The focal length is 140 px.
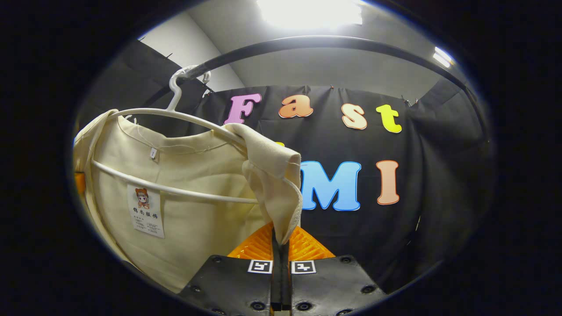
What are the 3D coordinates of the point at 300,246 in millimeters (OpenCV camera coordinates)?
(14, 74, 89)

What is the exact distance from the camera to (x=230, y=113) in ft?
3.147

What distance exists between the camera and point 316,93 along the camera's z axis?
0.904 m

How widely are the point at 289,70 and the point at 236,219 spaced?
2.416 meters

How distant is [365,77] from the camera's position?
1582 millimetres

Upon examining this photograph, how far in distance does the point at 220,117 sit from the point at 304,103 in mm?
644

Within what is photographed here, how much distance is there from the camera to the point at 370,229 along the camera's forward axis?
584 millimetres

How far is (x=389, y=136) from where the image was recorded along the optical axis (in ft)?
2.281

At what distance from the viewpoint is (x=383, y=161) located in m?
0.660

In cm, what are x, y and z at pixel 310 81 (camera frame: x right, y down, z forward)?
(48.3, -154.3, 201.3)

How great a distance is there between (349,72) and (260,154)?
7.949 feet

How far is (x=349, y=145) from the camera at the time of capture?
73.6cm

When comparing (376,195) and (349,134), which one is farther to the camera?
(349,134)

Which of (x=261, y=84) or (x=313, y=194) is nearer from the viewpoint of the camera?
(x=313, y=194)

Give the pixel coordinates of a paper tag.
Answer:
(144, 210)

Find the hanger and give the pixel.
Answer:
(173, 113)

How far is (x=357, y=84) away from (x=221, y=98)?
213.4cm

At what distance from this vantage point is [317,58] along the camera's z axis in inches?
57.95

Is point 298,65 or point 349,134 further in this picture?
point 298,65
